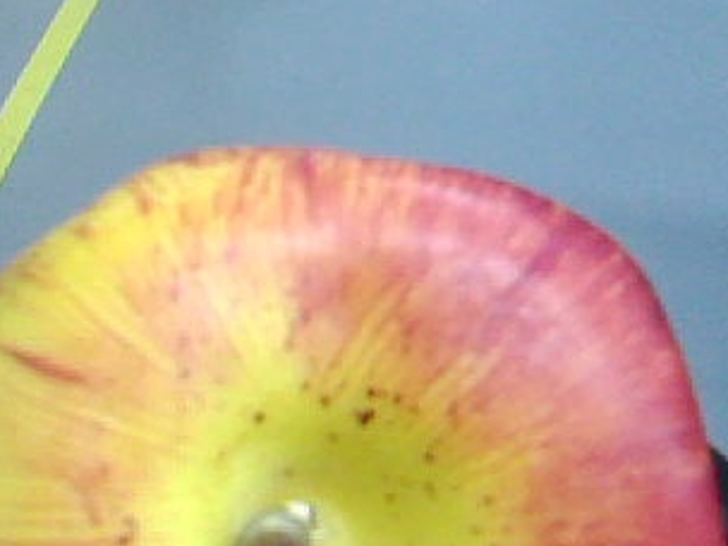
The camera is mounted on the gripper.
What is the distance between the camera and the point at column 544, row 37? 201.1 centimetres
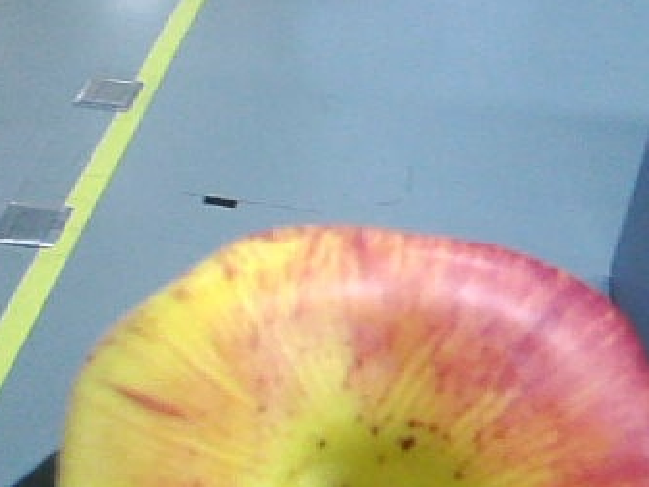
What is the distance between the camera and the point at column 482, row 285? 9.4 centimetres
